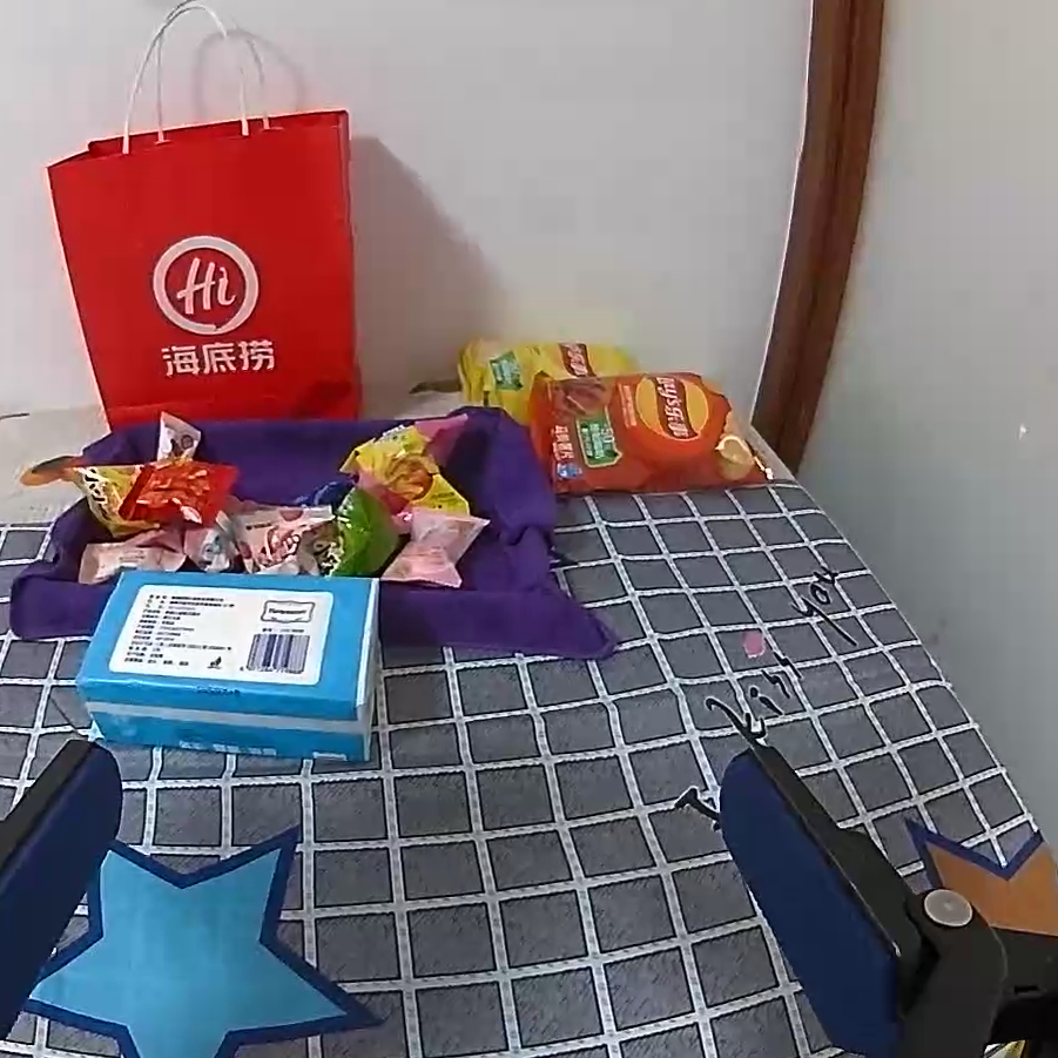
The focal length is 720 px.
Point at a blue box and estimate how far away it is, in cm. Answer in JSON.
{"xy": [233, 662], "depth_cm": 35.6}
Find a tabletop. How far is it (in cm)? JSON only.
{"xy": [585, 803], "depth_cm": 35.5}
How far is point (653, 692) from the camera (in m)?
0.40
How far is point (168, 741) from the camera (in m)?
0.37
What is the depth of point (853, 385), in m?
0.65
